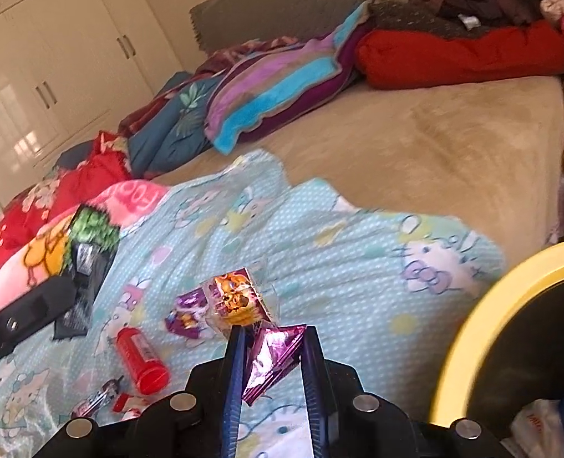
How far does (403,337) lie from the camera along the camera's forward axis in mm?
233

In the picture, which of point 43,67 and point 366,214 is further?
point 43,67

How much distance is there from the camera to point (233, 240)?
418 millimetres

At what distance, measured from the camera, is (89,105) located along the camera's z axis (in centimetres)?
236.1

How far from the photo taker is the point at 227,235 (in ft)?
1.430

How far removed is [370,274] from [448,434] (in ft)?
0.725

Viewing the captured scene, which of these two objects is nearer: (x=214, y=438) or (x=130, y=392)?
(x=214, y=438)

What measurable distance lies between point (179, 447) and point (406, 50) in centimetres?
78.0

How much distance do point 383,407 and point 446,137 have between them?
465 millimetres

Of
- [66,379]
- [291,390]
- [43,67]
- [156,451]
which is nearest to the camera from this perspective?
[156,451]

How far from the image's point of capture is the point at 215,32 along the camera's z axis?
1.938 m

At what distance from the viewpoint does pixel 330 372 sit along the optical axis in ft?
0.302

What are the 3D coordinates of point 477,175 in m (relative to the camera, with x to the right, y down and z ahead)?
(0.235, -0.068, 0.359)

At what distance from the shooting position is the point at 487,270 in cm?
28.1

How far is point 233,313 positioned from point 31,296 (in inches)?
3.98

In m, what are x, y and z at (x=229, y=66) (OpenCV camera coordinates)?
(-0.217, -0.693, 1.316)

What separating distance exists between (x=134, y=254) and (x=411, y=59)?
66.7 cm

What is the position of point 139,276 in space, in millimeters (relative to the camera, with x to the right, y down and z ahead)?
(-197, 64, 440)

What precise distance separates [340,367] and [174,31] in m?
3.196

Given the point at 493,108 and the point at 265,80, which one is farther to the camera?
the point at 265,80

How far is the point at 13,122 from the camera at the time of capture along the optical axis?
76.60 inches

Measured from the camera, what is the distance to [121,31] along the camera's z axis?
93.46 inches

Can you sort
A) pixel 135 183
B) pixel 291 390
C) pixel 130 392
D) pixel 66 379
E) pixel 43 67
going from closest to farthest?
pixel 291 390
pixel 130 392
pixel 66 379
pixel 135 183
pixel 43 67
